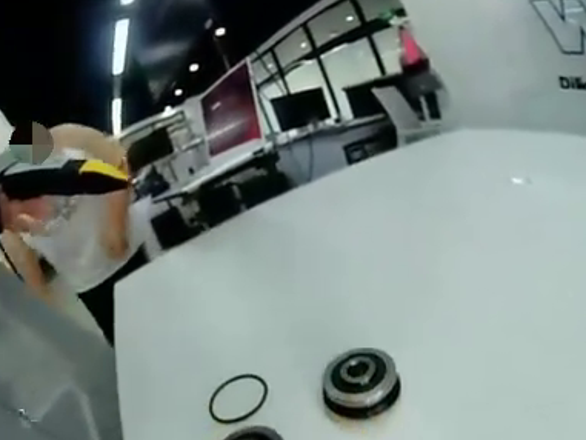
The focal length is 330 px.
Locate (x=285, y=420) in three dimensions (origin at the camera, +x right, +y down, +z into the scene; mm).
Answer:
(-4, 115, 162)

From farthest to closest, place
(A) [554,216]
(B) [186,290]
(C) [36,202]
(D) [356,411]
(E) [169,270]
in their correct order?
(E) [169,270] → (B) [186,290] → (A) [554,216] → (C) [36,202] → (D) [356,411]

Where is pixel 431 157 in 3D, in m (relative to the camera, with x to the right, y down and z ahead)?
(0.314, -0.155, 0.694)

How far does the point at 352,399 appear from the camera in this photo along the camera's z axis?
14.4 cm

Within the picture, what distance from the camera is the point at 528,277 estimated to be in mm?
213

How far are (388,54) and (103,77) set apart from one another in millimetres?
3138

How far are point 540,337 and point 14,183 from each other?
1.370 feet

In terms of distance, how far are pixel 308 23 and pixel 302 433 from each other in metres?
4.120

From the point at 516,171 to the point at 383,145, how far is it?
1.796 metres

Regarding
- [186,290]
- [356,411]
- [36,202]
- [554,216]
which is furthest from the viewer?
[186,290]

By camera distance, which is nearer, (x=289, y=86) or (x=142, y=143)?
(x=142, y=143)

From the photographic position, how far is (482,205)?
37.1 centimetres

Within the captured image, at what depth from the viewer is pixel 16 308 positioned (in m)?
0.241

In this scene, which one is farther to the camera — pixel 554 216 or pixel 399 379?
pixel 554 216

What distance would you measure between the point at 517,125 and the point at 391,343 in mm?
2205

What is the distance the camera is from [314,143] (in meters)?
2.226

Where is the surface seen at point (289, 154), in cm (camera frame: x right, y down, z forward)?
(-2.0, -49.2, 239.8)

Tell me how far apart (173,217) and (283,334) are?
383.0cm

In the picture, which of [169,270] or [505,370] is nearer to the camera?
[505,370]

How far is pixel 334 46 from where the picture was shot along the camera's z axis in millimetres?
3331

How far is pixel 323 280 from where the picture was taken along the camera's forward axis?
310 millimetres

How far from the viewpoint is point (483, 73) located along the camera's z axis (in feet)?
5.783

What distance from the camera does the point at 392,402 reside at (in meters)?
0.146
